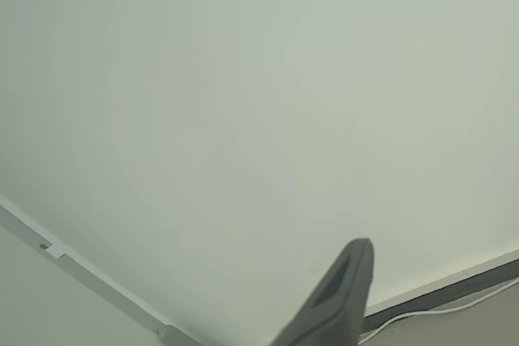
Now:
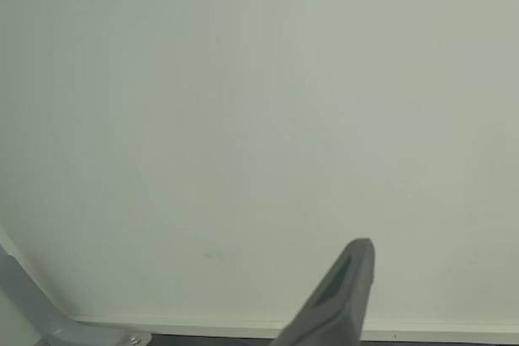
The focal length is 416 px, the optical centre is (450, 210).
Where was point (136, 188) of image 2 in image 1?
[242, 237]
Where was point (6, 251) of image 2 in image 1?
[164, 323]
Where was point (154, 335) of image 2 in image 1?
hidden
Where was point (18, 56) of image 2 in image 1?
[128, 175]
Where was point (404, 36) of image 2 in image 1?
[386, 48]
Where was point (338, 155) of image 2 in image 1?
[374, 152]
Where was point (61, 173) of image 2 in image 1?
[185, 247]
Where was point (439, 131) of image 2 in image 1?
[438, 105]
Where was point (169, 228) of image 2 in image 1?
[275, 257]
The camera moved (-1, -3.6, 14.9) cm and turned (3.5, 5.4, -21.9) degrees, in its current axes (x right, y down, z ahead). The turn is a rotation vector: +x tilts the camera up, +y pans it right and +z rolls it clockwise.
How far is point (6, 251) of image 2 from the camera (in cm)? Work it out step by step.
Same point in image 1: (164, 323)
Lens distortion: too large to triangulate
Depth: about 67.0 cm
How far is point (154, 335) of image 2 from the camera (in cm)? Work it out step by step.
Same point in image 1: hidden, so can't triangulate
Depth: about 73.8 cm
